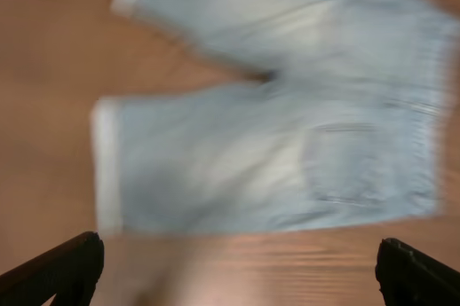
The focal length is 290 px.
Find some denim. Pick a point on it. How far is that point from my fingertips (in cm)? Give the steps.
Where the fingertips would meet: at (238, 249), depth ≈ 9.5 cm
Denim: at (303, 151), depth ≈ 46.6 cm
Ahead = object depth − fingertip depth = 46.6 − 9.5 = 37.1 cm
Right of the fingertips ≈ 10.0 cm
Down from the fingertips ≈ -2.7 cm
Straight-line distance = √(ahead² + right² + down²) = √(37.1² + 10.0² + (-2.7)²) = 38.5 cm
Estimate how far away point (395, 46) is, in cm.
49.4
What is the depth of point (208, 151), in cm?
45.1
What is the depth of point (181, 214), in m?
0.441
